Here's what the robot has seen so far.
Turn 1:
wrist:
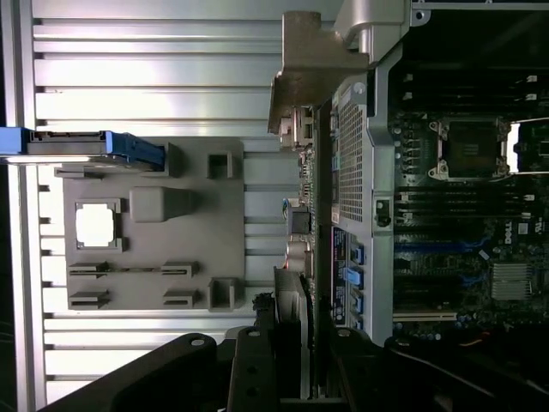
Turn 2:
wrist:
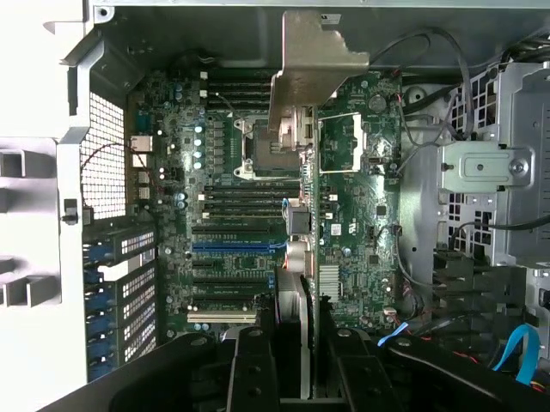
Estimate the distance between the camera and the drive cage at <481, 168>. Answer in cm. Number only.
32

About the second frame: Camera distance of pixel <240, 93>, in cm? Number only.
39

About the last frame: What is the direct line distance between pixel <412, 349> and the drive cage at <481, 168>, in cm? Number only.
28

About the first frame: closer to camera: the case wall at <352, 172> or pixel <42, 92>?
case wall at <352, 172>

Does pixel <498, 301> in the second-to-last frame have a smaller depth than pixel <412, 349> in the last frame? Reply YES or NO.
NO

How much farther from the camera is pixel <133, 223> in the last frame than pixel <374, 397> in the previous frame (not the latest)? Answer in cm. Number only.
29

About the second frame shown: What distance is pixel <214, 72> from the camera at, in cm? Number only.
38

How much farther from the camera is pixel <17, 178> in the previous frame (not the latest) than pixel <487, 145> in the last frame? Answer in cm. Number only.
9

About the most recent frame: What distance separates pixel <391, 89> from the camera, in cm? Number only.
39

